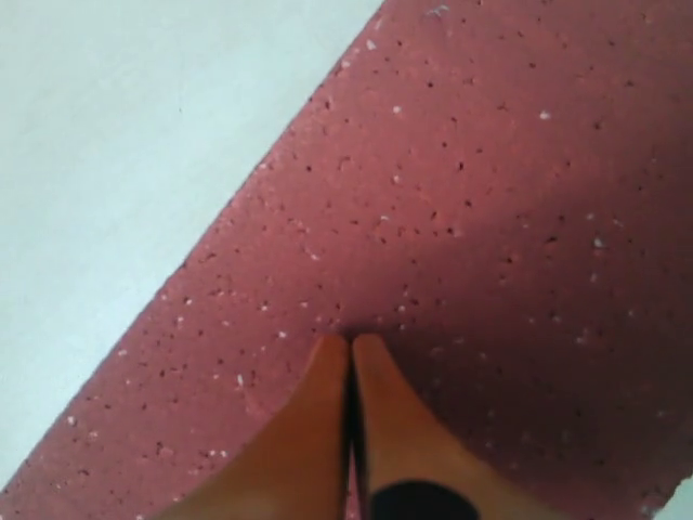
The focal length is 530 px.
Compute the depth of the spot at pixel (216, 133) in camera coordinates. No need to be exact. 18 centimetres.
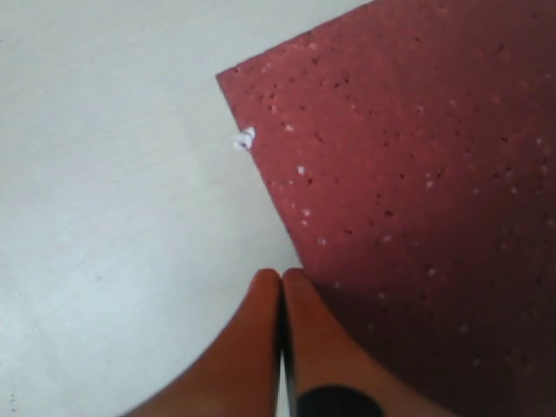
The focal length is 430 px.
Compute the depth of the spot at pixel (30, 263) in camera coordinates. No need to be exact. 16 centimetres.
